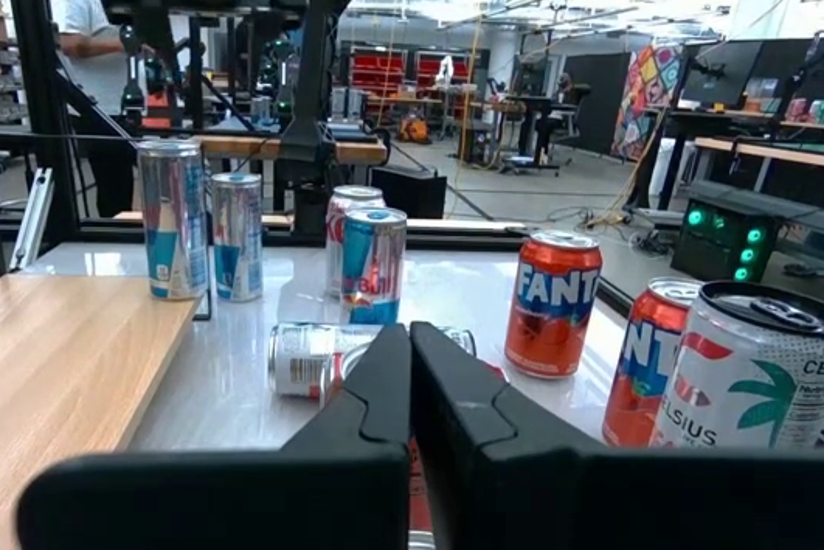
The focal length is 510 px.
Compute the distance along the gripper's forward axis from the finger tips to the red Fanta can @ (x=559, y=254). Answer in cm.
29 centimetres.

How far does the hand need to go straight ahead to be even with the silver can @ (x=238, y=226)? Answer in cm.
42 centimetres.

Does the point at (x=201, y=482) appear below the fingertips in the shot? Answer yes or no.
Yes.

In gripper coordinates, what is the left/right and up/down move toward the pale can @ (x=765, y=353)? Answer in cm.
15 centimetres right; 4 centimetres down.

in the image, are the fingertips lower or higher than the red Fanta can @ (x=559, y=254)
Lower.

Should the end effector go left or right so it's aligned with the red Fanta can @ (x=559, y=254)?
Right.

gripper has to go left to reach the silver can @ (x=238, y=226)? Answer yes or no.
Yes.

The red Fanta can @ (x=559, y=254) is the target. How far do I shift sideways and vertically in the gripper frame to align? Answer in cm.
15 centimetres right; 8 centimetres down.

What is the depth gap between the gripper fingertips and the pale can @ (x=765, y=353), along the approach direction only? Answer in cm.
8 centimetres.

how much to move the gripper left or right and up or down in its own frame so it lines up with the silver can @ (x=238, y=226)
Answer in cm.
13 centimetres left; 9 centimetres down.

